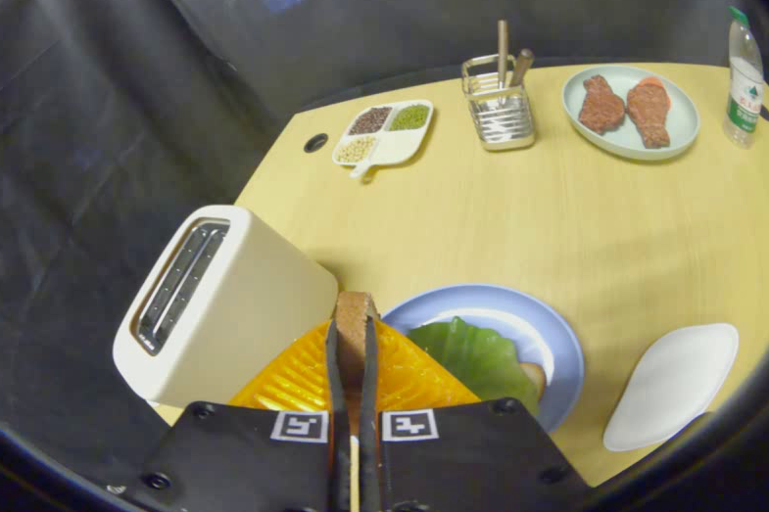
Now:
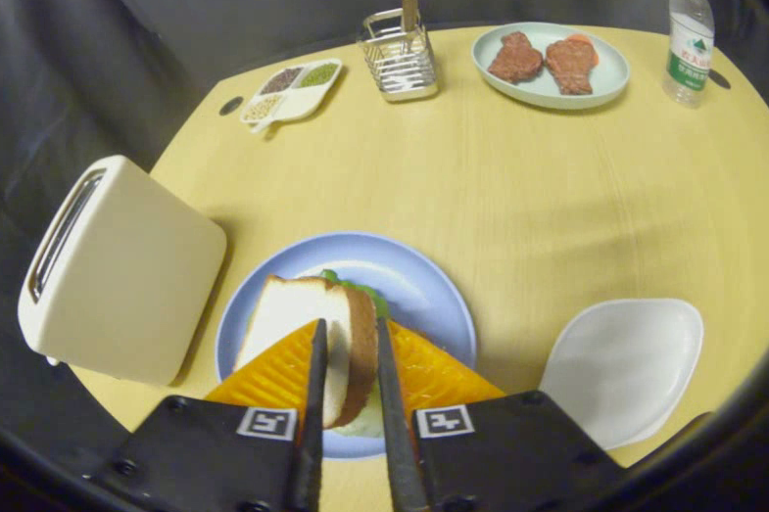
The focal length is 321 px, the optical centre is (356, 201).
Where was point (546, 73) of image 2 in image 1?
[629, 122]
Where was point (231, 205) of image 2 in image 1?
[336, 248]
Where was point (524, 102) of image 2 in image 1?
[613, 153]
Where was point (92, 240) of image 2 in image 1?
[217, 297]
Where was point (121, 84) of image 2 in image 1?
[193, 113]
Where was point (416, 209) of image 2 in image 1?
[527, 260]
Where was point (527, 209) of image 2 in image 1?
[620, 258]
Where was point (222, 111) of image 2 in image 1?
[307, 147]
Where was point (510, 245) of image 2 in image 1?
[607, 291]
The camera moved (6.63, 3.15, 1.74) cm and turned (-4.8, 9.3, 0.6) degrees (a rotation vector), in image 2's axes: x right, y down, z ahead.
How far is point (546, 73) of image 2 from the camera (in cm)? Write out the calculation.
In image 1: (629, 122)
Lens distortion: too large to triangulate
Estimated depth: about 32.2 cm
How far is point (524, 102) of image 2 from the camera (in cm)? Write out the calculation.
In image 1: (613, 153)
Lens distortion: too large to triangulate
Estimated depth: about 31.8 cm
